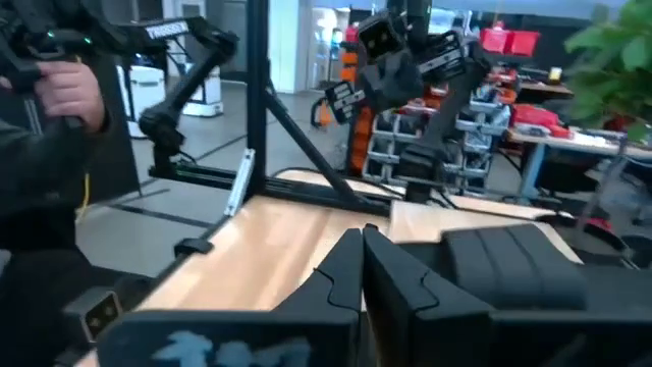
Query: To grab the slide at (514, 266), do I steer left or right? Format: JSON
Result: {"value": "right"}
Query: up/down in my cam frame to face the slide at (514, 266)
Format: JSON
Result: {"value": "down"}
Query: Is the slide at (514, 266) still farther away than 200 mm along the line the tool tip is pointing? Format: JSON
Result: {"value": false}
